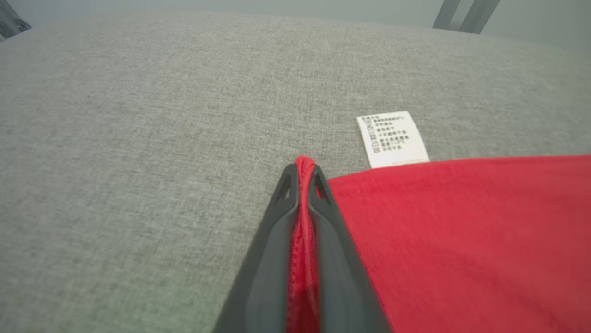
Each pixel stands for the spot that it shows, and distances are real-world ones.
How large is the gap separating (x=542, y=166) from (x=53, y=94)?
25.1cm

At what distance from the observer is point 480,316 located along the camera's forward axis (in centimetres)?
6.1

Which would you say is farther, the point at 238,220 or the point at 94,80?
the point at 94,80

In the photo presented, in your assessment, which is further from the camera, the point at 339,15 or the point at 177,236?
the point at 339,15

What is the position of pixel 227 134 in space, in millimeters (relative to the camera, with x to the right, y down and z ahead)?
(-31, -11, 102)

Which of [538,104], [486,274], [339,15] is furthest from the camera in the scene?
[339,15]

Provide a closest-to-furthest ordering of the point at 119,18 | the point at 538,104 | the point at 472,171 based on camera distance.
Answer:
the point at 472,171 < the point at 538,104 < the point at 119,18

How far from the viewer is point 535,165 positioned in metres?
0.090

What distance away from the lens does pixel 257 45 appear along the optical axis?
148 mm

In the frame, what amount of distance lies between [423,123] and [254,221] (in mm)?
89

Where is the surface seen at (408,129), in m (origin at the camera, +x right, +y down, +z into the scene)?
(0.051, -0.013, 0.102)

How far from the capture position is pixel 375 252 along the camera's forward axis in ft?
0.238

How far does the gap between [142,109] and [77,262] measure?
73 millimetres

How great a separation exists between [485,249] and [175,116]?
13.8 cm

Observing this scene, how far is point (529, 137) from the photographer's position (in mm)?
101

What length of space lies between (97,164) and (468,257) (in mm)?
147

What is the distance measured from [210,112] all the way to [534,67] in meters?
0.205

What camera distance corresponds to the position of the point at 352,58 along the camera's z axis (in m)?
0.139

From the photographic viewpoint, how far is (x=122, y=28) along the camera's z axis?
16.8 centimetres

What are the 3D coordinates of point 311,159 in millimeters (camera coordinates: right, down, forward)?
(6, 0, 91)

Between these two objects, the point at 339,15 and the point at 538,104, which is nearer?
the point at 538,104

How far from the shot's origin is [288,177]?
88 mm

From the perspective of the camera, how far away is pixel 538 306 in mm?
62
